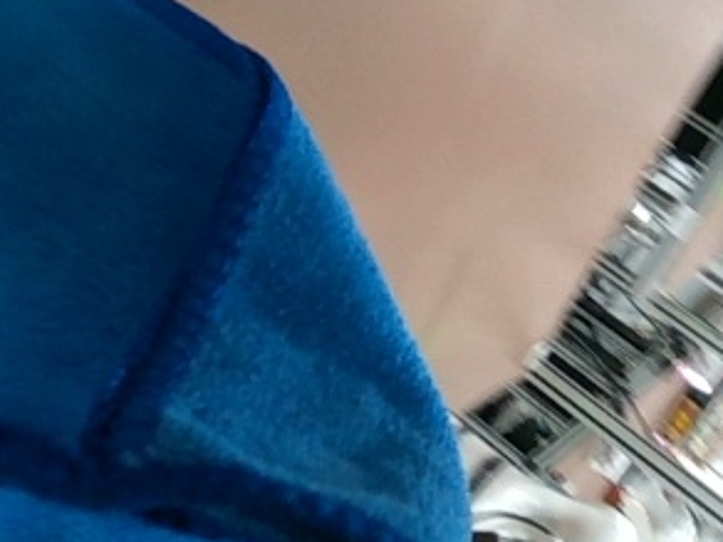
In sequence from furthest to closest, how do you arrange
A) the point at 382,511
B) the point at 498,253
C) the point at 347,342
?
the point at 498,253, the point at 347,342, the point at 382,511

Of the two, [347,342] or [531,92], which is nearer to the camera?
[347,342]

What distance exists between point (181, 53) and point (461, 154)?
797 mm

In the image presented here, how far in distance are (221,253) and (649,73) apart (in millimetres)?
1254

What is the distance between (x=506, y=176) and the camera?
1173 mm

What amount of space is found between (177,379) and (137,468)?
0.020m

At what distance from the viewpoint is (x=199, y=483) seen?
0.619 feet

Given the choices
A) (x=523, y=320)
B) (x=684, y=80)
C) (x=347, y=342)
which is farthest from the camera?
(x=523, y=320)

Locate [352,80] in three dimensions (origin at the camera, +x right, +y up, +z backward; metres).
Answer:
(-0.005, 0.158, -0.803)

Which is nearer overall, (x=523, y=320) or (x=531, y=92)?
(x=531, y=92)

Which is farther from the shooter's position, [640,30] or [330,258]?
[640,30]

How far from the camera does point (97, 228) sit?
22.3 cm

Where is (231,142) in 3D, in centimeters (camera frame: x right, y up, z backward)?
(-2.9, 3.0, -22.7)

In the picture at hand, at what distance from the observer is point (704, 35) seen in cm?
143.9

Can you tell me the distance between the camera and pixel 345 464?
0.618ft

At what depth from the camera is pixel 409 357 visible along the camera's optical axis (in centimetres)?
21.3

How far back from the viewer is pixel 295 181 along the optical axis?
223mm

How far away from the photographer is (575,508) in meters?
1.114

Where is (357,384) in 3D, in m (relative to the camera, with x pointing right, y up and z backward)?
(0.000, -0.024, -0.203)

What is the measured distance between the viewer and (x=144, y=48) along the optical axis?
0.255 m

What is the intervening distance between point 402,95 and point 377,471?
0.718 metres

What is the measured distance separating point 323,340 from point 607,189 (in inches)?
54.79

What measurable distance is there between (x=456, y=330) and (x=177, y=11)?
1.118 meters
